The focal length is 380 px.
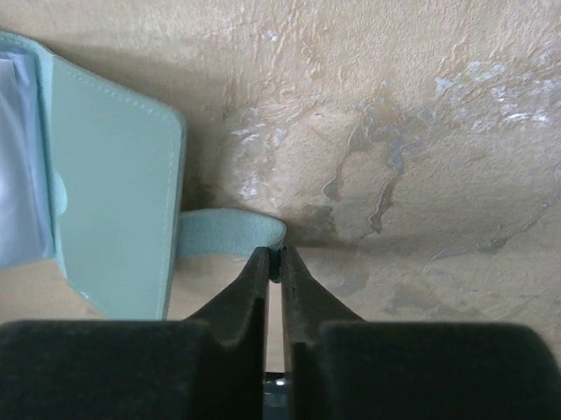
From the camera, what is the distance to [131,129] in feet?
0.404

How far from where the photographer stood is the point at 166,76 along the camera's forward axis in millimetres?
135

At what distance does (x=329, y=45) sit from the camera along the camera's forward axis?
11.9 centimetres

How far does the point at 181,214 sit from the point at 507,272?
5.09 inches

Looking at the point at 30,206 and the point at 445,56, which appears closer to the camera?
the point at 445,56

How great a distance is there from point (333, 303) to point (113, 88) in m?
0.096

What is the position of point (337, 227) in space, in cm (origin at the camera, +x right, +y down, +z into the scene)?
(2.2, 0.7, 15.0)

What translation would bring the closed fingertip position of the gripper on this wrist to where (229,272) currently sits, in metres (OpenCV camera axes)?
(-0.021, 0.011, 0.024)

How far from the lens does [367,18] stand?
0.372 ft

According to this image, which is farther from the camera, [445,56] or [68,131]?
[68,131]

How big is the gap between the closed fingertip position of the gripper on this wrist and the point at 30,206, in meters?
0.103

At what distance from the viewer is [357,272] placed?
0.520ft

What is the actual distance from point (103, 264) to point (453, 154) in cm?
13.9

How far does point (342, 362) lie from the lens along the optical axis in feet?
0.104

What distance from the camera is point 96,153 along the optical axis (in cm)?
13.5

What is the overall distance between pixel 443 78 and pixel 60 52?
0.438 feet

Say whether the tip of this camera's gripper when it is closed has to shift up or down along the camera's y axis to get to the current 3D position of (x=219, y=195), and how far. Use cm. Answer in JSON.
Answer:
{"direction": "up", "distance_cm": 2.4}

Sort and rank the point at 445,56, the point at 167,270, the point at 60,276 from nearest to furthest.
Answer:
1. the point at 445,56
2. the point at 167,270
3. the point at 60,276

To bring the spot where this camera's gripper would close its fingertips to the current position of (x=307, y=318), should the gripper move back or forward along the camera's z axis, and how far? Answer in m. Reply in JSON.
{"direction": "back", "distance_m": 0.070}

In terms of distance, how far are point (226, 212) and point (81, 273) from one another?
72 millimetres

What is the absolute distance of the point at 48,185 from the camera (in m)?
0.156

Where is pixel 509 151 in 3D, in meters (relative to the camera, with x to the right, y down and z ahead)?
(0.074, -0.019, 0.123)

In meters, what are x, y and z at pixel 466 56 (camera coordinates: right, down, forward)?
(0.055, -0.045, 0.112)

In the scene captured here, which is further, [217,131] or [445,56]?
[217,131]

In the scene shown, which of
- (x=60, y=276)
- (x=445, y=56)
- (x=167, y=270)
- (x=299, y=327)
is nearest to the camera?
(x=299, y=327)

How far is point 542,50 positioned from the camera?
10.8 centimetres

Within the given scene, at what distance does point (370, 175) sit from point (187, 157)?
7.0 centimetres
